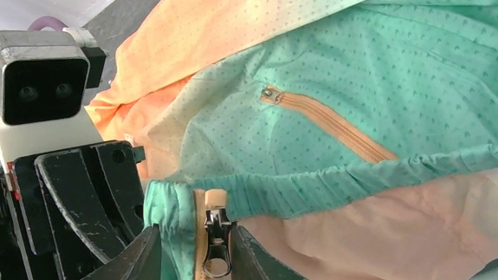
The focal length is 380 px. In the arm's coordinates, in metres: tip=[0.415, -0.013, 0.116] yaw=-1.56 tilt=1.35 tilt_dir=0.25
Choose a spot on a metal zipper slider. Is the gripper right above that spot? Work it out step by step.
Metal zipper slider: at (217, 224)
Spot straight below the gripper: (202, 234)
Error right in the image ≈ 0.009 m
Error up in the image ≈ 0.003 m
Image right, in the arm's axes = (cos(yaw), sin(yaw)) = (cos(-1.56), sin(-1.56)) = (0.011, -1.000)
Image up, in the arm's axes = (-sin(yaw), cos(yaw)) = (1.000, 0.011)
Move = error right · image right + error up · image up = 0.009 · (0.011, -1.000) + 0.003 · (1.000, 0.011) = (0.003, -0.009) m
Goal = tip + move = (0.415, -0.013) + (0.003, -0.009) = (0.418, -0.022) m
Distance to move = √(0.003² + (-0.009)²) = 0.009 m
Lined up (within 0.02 m)? 0.009 < 0.02, so yes
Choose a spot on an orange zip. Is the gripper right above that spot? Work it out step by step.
Orange zip: at (321, 115)
Spot straight below the gripper: (202, 234)
Error right in the image ≈ 0.012 m
Error up in the image ≈ 0.090 m
Image right, in the arm's axes = (cos(yaw), sin(yaw)) = (cos(-1.56), sin(-1.56)) = (0.011, -1.000)
Image up, in the arm's axes = (-sin(yaw), cos(yaw)) = (1.000, 0.011)
Move = error right · image right + error up · image up = 0.012 · (0.011, -1.000) + 0.090 · (1.000, 0.011) = (0.090, -0.011) m
Goal = tip + move = (0.415, -0.013) + (0.090, -0.011) = (0.505, -0.024) m
Distance to move = √(0.090² + (-0.011)²) = 0.091 m
Lined up (within 0.02 m)? 0.091 ≥ 0.02, so no
